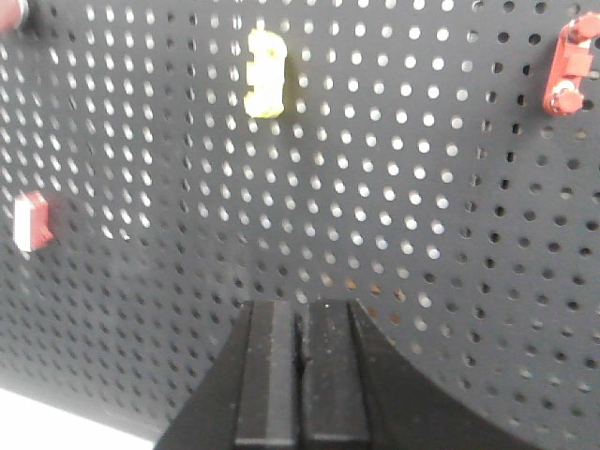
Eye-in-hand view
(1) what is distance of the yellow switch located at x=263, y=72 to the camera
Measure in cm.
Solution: around 27.6 cm
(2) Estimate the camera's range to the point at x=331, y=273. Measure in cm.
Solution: around 31.1 cm
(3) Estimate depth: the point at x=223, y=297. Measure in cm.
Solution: around 33.9 cm
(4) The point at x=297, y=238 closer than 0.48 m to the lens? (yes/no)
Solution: yes
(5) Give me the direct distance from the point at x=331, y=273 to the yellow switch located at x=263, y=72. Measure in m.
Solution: around 0.136 m
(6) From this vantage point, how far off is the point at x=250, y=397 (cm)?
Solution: around 7.6 cm
